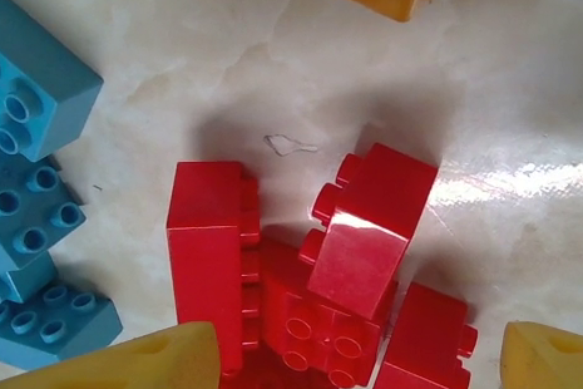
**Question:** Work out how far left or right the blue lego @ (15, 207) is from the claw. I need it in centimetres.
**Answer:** left by 12.0 centimetres

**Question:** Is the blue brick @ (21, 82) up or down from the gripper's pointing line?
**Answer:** up

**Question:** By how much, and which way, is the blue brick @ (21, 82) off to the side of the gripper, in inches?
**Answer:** left by 3.9 inches

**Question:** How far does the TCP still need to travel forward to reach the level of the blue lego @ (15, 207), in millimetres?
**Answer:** around 79 millimetres

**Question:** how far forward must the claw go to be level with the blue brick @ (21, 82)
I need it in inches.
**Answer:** around 2.8 inches

